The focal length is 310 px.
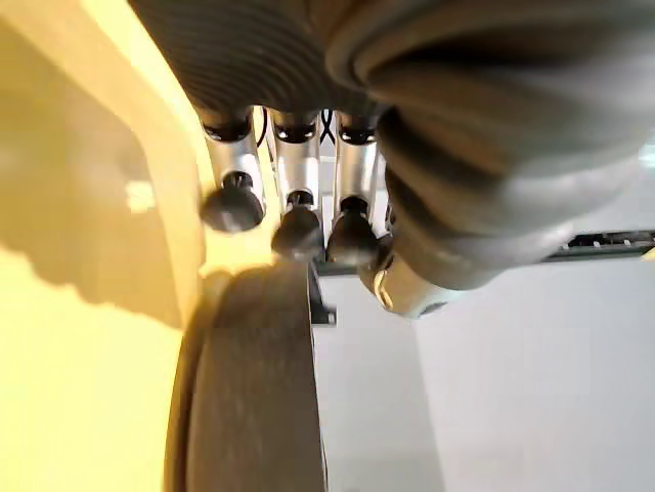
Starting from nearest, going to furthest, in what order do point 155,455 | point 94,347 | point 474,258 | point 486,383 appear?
1. point 474,258
2. point 94,347
3. point 155,455
4. point 486,383

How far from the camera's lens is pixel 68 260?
0.086 m

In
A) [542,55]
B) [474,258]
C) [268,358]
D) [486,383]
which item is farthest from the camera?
[486,383]

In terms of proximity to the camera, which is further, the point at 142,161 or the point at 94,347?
the point at 142,161

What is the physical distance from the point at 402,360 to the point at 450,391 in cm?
10.6

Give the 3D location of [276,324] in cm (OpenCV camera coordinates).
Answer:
(-3.0, 3.5, 15.6)

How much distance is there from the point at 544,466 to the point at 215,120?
73.0cm

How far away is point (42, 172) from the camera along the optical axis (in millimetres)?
79

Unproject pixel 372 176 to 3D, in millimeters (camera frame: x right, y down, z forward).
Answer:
(14, -30, 117)

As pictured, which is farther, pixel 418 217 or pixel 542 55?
pixel 418 217

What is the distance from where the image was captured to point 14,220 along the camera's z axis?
0.071 meters

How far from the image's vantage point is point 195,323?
163 mm

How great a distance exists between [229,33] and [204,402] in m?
0.136

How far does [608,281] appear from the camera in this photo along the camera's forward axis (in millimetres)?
692

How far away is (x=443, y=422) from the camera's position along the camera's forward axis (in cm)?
58.5

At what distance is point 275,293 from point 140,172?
0.083 meters

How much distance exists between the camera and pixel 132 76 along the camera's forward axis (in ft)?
0.410

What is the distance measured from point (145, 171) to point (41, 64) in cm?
5.1

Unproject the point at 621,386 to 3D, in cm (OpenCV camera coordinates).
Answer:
(55.2, 25.4, 58.6)

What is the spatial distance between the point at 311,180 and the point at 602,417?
74.7cm

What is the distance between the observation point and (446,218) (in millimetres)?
60

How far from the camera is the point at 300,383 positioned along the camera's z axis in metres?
0.135

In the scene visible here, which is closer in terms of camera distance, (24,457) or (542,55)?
(542,55)
